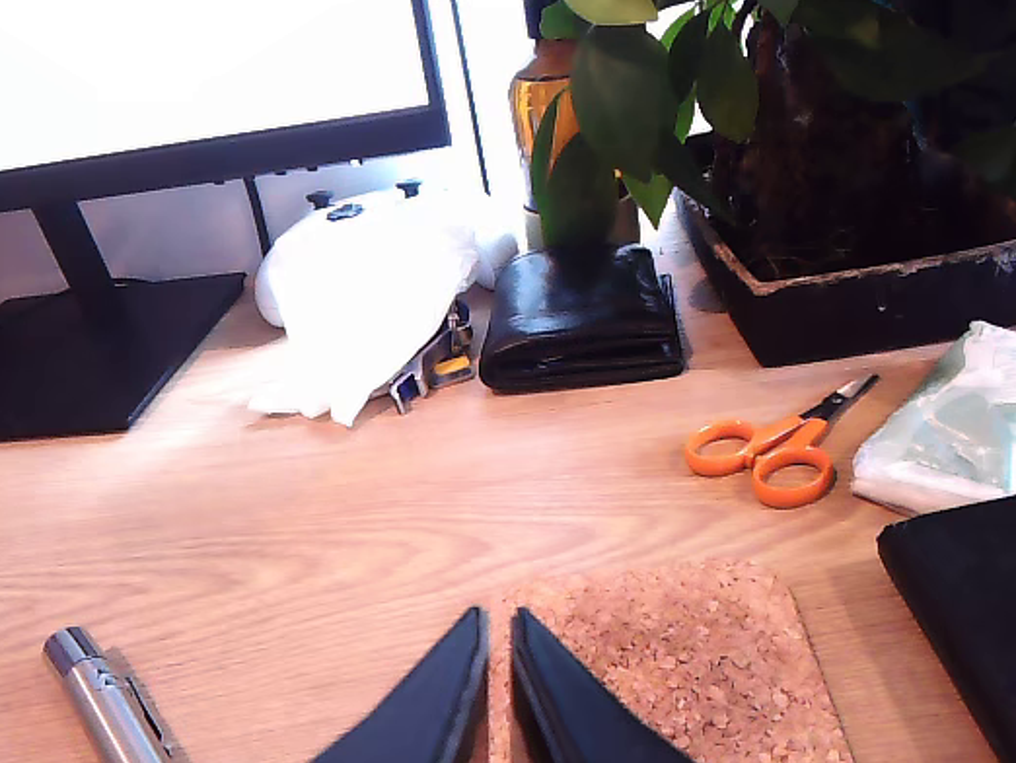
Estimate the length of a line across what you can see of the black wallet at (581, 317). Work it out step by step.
Actual size ~ 9.1 cm
Endpoints: (489, 325), (673, 311)
Size in pixels = sqrt((673 - 489)**2 + (325 - 311)**2) = 185 px
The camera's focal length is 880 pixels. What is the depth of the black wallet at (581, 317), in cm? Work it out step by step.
Distance from the camera = focal length * actual size / size in pixels = 880 * 9.1 / 185 = 43.3 cm
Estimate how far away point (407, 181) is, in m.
0.52
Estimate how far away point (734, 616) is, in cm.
28.6
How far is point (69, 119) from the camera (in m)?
0.41
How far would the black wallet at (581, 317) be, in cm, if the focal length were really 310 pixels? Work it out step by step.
Distance from the camera = focal length * actual size / size in pixels = 310 * 9.1 / 185 = 15.2 cm
